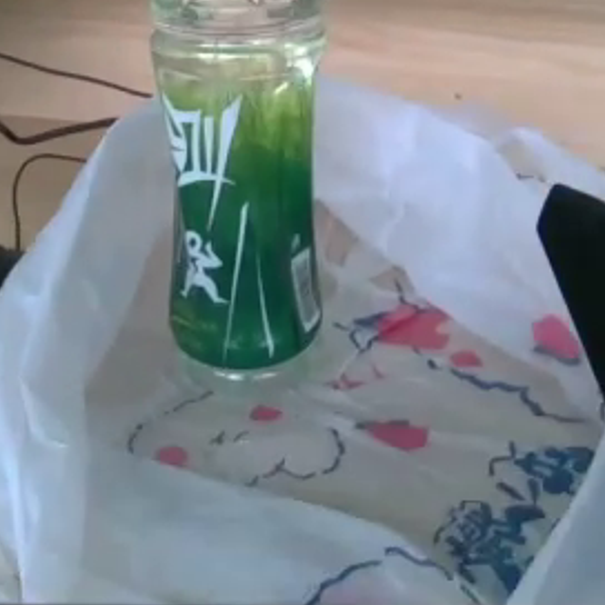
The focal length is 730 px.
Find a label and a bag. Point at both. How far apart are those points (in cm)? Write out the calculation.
Label: pixel (245, 299), depth ≈ 30.4 cm
Bag: pixel (414, 483), depth ≈ 28.0 cm
Gap across the image ≈ 9.4 cm
Depth gap = 30.4 - 28.0 = 2.4 cm
Distance = √(gap across the image² + depth gap²) = √(9.4² + 2.4²) = 9.7 cm
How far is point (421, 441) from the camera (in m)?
0.300
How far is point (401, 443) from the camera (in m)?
0.298
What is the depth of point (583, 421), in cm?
30.3
